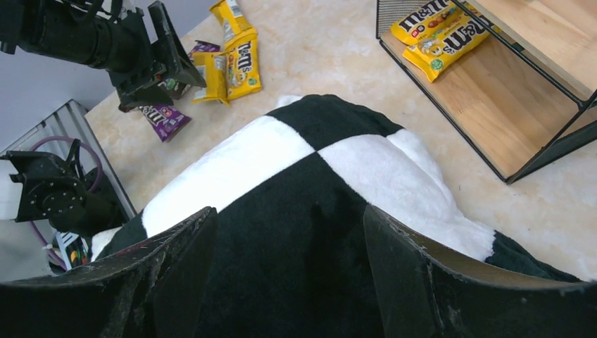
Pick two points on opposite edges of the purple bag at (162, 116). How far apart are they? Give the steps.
Real span ≈ 5.0 cm
Edges: (151, 125), (175, 108)
Span in the image = sqrt((175 - 151)^2 + (125 - 108)^2) = 29 px
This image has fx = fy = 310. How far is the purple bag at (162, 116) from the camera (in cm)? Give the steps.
Depth = focal length * real span / span in the image = 310 * 5.0 / 29 = 53.4 cm
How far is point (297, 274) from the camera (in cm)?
20.1
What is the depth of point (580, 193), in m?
0.34
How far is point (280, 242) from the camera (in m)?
0.21
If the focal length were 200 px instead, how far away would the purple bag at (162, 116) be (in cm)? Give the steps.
Depth = focal length * real span / span in the image = 200 * 5.0 / 29 = 34.5 cm
